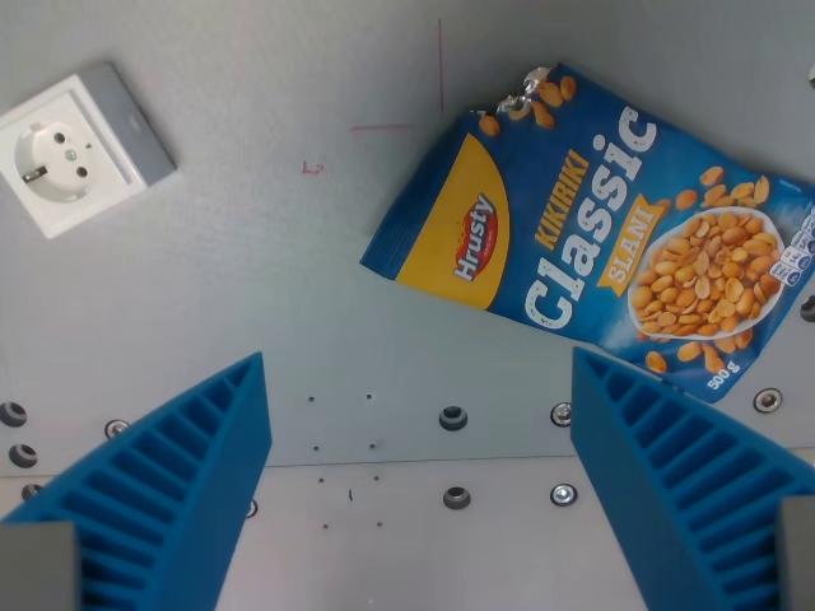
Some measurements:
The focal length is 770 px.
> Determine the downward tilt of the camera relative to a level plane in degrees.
68°.
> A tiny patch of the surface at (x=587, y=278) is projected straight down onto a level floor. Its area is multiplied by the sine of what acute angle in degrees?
88°.
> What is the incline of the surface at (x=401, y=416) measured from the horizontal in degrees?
0°.
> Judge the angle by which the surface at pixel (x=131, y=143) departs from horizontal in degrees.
87°.
